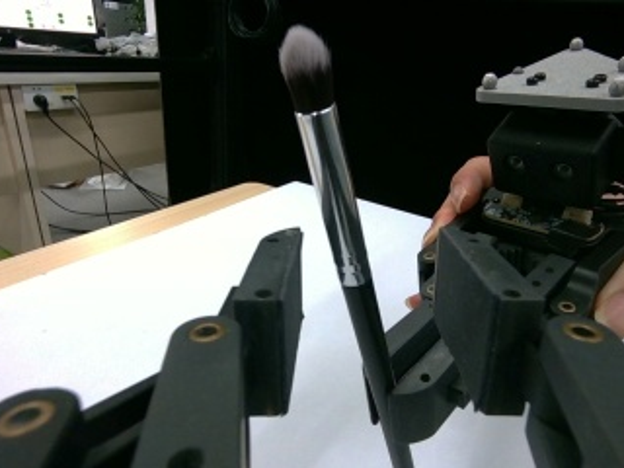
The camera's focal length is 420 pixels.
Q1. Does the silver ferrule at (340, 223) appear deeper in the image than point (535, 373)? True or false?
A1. True.

